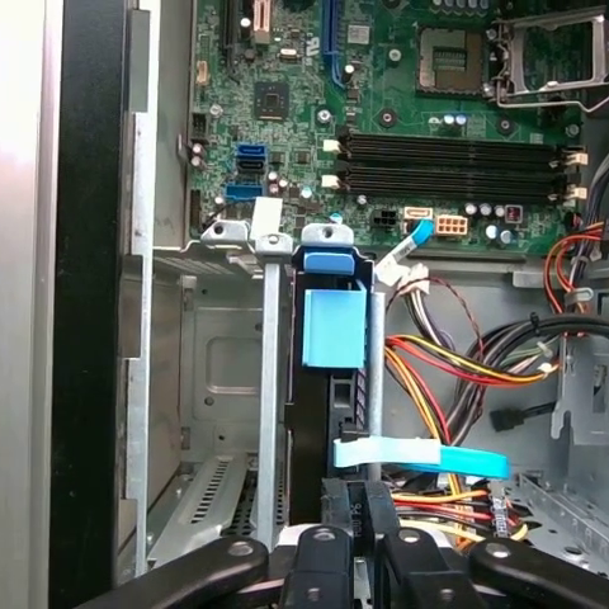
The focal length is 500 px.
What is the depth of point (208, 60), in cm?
30.5
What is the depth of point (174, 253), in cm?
17.6
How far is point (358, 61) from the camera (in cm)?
31.1
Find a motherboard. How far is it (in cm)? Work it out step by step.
Location: (347, 111)
Edges: (189, 128), (580, 128)
Apparent span = 580 - 189 = 391 px
Actual span: about 24.5 cm
Distance from the camera = focal length * actual span / apparent span = 500 * 24.5 / 391 = 31.3 cm
